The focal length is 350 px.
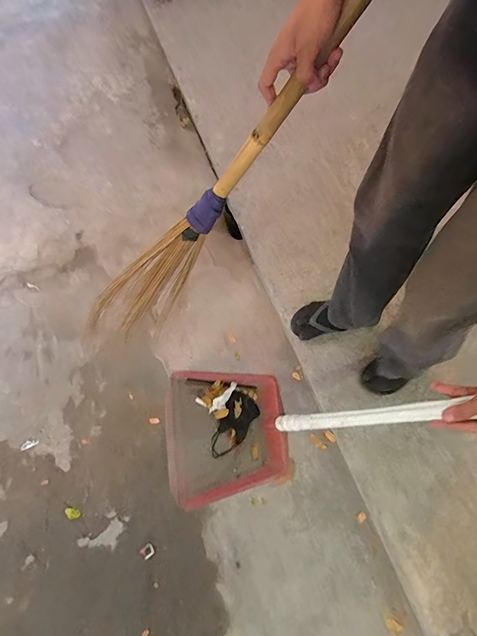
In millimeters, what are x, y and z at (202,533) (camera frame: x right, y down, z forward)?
(-100, 593, 977)

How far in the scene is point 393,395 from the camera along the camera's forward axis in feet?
3.358

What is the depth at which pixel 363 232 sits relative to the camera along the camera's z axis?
2.513 ft

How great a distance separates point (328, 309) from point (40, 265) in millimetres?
1010

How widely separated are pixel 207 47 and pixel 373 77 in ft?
3.279

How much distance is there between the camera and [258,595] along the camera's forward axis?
925mm

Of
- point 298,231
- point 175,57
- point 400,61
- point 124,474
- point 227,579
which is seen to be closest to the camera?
point 227,579

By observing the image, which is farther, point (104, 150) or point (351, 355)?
point (104, 150)

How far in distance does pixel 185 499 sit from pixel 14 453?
66.5 cm

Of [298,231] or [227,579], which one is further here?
[298,231]

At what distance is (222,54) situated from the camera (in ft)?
6.492

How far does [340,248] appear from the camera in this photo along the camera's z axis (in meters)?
1.225

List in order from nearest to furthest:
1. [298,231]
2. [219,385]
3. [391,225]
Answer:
1. [391,225]
2. [219,385]
3. [298,231]

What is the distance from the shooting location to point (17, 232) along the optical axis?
4.309ft

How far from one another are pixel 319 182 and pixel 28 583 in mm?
1546

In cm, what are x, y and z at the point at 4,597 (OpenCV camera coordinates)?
(-62.3, 74.4, 94.5)

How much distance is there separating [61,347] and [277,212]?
0.876 meters

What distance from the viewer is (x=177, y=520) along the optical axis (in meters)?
0.995

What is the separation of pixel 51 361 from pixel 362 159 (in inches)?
52.20

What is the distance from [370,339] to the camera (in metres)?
1.093

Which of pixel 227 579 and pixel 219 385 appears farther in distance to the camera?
pixel 227 579

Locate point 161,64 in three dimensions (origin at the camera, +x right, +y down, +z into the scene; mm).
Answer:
(-367, -1209, 1695)

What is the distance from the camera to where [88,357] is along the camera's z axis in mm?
1168
